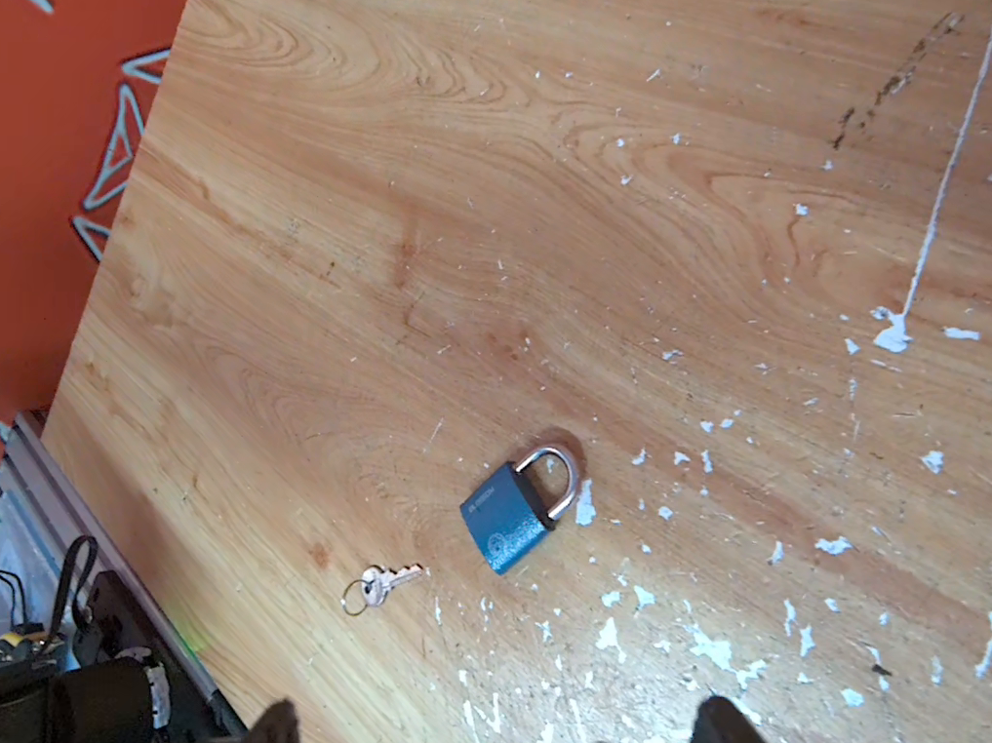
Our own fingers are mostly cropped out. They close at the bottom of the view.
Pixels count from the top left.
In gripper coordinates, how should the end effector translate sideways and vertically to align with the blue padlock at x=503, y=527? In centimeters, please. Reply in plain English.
It's 0.4 centimetres to the right and 11.7 centimetres down.
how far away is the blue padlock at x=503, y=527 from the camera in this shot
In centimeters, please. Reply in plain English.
30.8 centimetres, roughly.
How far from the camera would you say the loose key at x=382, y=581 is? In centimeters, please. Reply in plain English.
The depth is 35.8 centimetres.
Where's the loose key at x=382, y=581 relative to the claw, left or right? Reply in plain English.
I'd say left.
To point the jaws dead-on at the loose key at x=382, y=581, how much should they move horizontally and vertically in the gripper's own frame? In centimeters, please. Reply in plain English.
The alignment correction needed for the loose key at x=382, y=581 in gripper coordinates is 6.1 centimetres to the left and 17.6 centimetres down.
